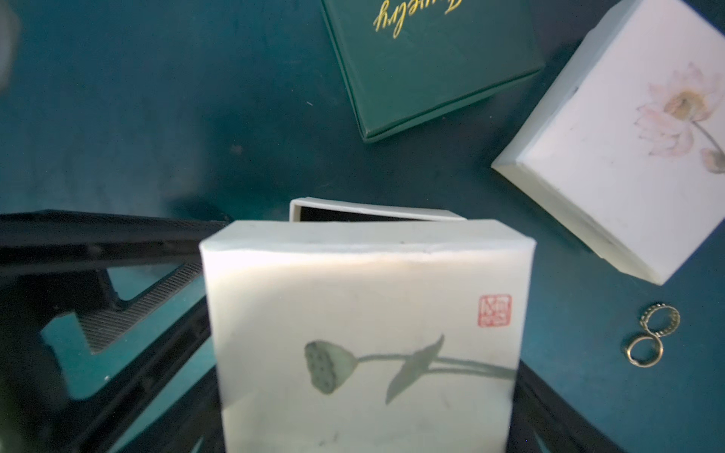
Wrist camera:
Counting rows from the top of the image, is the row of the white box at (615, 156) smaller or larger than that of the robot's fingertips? smaller
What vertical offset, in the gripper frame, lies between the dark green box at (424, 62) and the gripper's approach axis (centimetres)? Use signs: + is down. -9.6
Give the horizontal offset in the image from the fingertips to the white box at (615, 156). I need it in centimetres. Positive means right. 11.2
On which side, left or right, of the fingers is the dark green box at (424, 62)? right
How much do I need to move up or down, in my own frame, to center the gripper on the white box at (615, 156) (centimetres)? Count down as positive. -6.1
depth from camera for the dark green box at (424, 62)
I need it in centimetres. 11.3
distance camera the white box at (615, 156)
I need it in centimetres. 11.3
